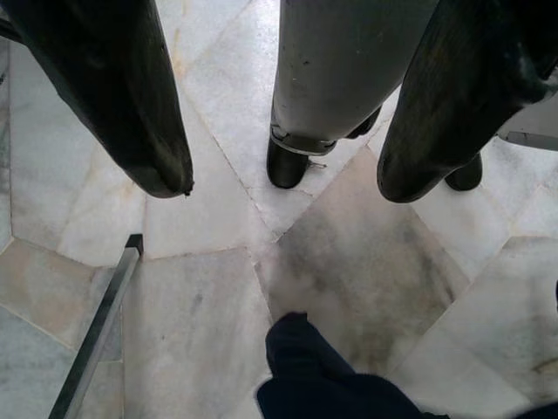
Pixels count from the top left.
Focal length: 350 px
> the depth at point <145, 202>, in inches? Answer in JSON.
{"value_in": 24.4}
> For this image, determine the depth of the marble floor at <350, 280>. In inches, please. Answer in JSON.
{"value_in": 24.3}
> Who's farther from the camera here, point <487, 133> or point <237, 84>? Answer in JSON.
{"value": "point <237, 84>"}
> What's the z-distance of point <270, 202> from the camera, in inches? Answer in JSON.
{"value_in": 24.3}
